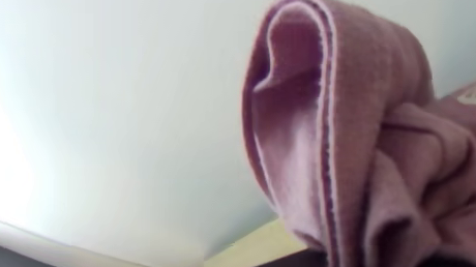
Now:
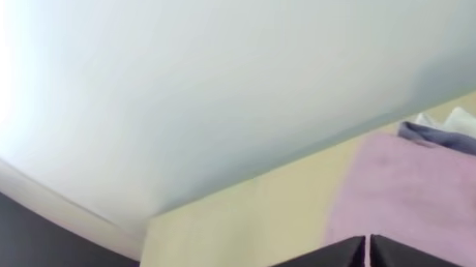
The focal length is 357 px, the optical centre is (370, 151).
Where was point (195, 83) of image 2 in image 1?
[209, 120]
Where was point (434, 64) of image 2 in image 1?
[470, 38]
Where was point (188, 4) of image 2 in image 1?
[175, 38]
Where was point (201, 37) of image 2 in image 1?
[200, 70]
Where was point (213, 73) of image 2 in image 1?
[226, 105]
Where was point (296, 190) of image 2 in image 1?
hidden
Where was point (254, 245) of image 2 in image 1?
out of view
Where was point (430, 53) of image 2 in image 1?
[464, 26]
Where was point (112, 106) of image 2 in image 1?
[130, 163]
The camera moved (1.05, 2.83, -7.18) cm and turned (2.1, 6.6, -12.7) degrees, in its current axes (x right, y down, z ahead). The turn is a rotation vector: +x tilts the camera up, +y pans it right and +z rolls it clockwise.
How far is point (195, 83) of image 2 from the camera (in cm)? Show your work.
In image 1: (209, 120)
Lens distortion: too large to triangulate
Depth ≈ 56.1 cm
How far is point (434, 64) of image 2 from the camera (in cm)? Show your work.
In image 1: (470, 38)
Lens distortion: too large to triangulate
Depth ≈ 53.4 cm
